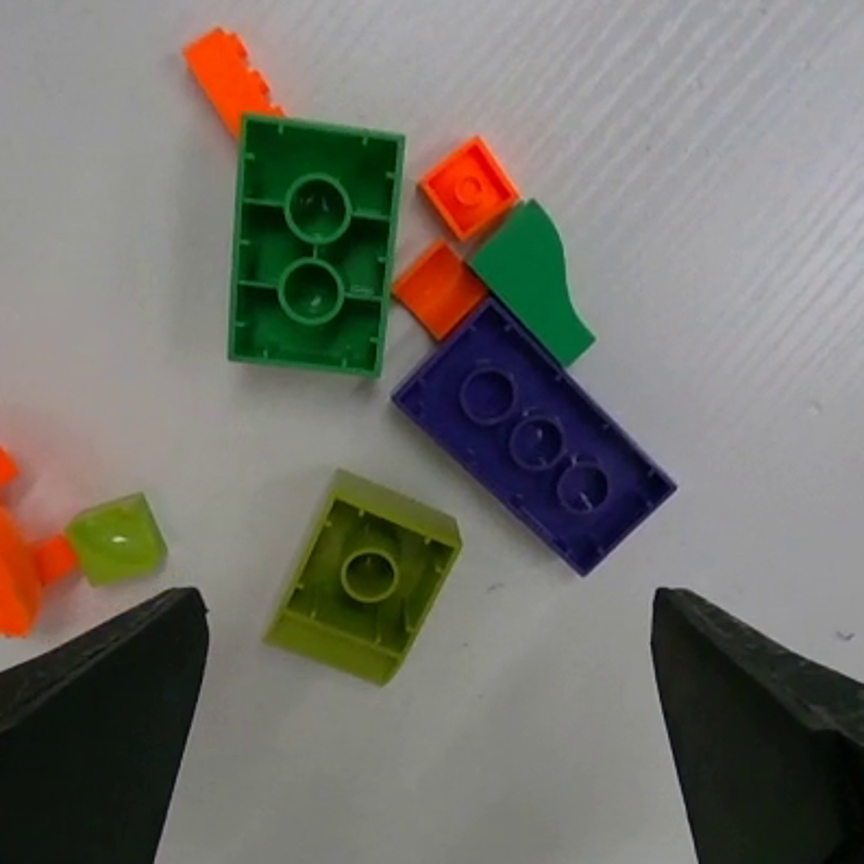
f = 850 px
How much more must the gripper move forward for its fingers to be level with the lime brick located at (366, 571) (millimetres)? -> The lime brick located at (366, 571) is 34 mm ahead.
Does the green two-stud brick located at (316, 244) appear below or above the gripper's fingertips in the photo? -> In the photo, the green two-stud brick located at (316, 244) is above the gripper's fingertips.
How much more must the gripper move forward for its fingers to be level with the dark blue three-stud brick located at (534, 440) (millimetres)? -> The dark blue three-stud brick located at (534, 440) is 59 mm ahead.
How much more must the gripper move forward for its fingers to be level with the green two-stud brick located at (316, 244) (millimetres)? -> The green two-stud brick located at (316, 244) is 70 mm ahead.
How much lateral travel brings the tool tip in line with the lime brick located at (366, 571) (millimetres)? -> 15 mm to the left or so.
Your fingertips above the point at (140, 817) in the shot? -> Yes.
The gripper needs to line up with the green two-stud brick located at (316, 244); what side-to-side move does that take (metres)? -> Just about 0.022 m to the left.
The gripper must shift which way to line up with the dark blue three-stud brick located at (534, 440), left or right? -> That's right.
